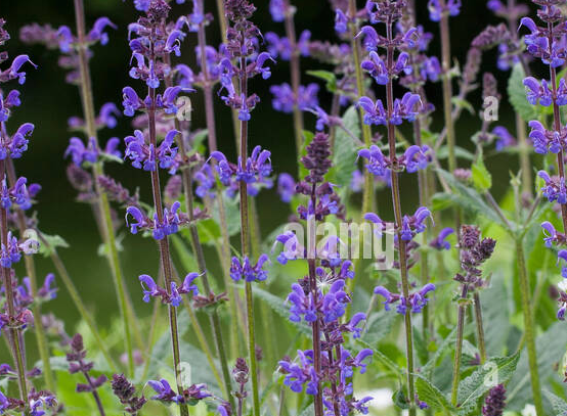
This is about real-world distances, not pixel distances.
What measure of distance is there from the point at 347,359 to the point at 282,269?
1.30m

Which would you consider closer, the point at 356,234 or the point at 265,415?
the point at 356,234

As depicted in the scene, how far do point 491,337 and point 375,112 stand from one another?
777mm

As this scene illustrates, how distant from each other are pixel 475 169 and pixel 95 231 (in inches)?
378

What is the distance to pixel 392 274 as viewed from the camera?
275 cm

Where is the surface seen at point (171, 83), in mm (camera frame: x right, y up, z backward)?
(-215, 240, -2266)

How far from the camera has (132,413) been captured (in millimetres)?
2012

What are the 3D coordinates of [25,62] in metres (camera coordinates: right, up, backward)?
(-0.46, 0.26, -2.13)

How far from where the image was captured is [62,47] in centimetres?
261

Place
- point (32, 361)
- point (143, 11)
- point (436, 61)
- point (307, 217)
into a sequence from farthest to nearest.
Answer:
point (32, 361) > point (436, 61) > point (143, 11) > point (307, 217)

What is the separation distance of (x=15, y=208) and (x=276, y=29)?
1135 cm

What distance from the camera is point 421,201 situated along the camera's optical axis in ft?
8.68

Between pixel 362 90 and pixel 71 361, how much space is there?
87 cm

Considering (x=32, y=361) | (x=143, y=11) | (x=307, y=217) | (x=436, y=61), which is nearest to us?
(x=307, y=217)

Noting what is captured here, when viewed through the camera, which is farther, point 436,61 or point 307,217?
point 436,61

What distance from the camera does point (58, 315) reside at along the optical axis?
8.88 metres

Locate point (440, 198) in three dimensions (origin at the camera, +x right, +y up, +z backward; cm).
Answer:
(33, 2, -241)

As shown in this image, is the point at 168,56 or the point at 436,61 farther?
the point at 436,61

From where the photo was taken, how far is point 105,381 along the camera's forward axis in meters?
2.47

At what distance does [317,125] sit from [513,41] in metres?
0.48

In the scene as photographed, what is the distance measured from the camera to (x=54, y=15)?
1550 centimetres

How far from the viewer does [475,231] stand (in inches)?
73.7

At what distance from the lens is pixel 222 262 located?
2562 mm
